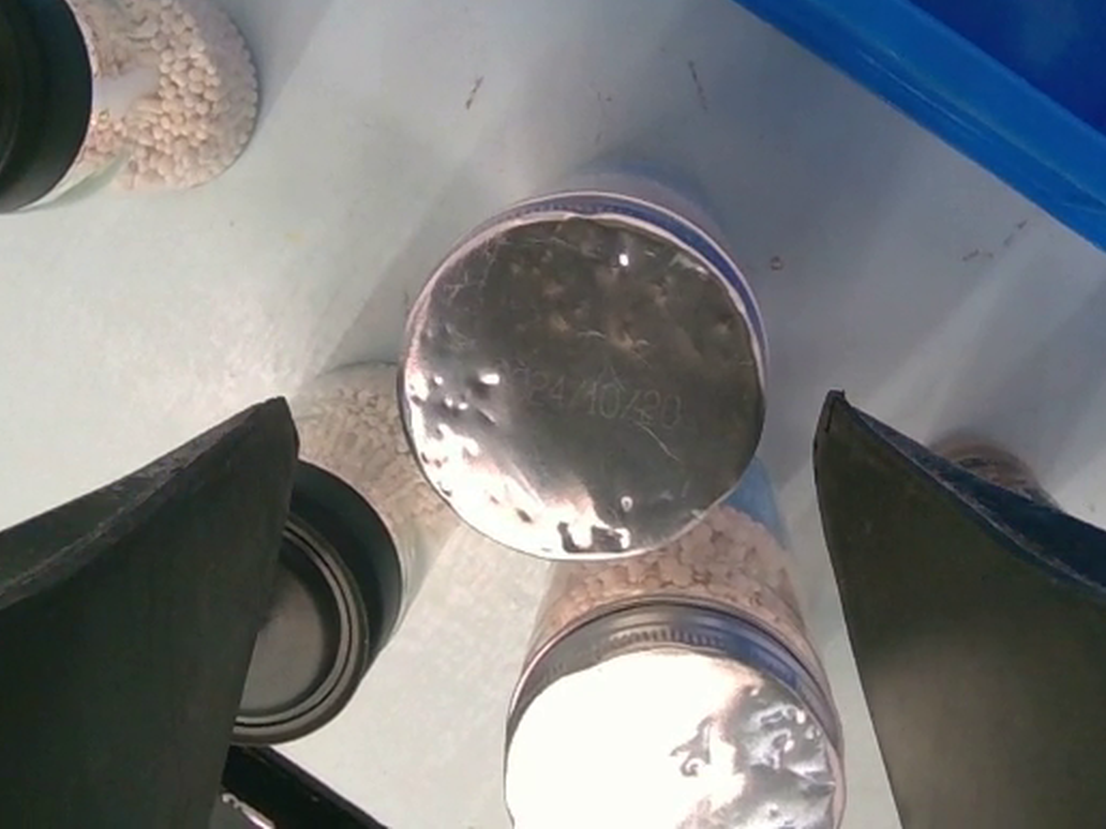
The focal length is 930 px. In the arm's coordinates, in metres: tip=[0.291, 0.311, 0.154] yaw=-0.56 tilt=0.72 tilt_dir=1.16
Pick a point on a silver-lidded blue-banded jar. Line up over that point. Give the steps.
Silver-lidded blue-banded jar: at (581, 382)
Where the gripper would land: (551, 419)
Gap right in the picture ~ 0.006 m
Gap up in the picture ~ 0.008 m
Picture right, in the arm's axes = (cos(yaw), sin(yaw)) = (cos(-0.56), sin(-0.56)) = (0.847, -0.531)
Picture up, in the arm's axes = (-sin(yaw), cos(yaw)) = (0.531, 0.847)
Move = gap right * picture right + gap up * picture up = 0.006 * (0.847, -0.531) + 0.008 * (0.531, 0.847) = (0.009, 0.004) m
Goal = tip + move = (0.291, 0.311) + (0.009, 0.004) = (0.300, 0.315) m
Distance to move = sqrt(0.009**2 + 0.004**2) = 0.010 m
Already lined up (within 0.02 m)? 0.010 < 0.02, so yes
